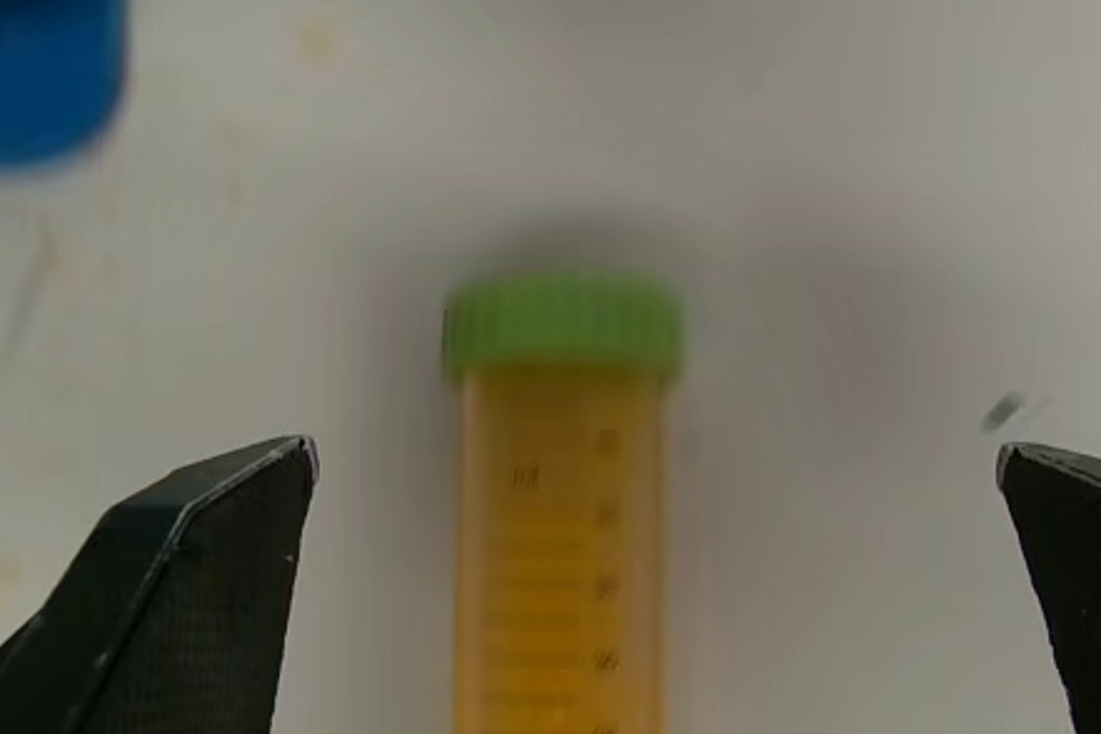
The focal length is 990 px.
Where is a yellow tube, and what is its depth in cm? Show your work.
Position in the image: (560, 545)
Opposite edges: (455, 651), (660, 655)
Size in the image = sqrt((660 - 455)**2 + (655 - 651)**2) = 205 px
Real size ~ 3.1 cm
Depth = focal length * real size / size in the image = 990 * 3.1 / 205 = 15.0 cm
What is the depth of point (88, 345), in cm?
17.3
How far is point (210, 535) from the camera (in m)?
0.07
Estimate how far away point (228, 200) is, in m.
0.18
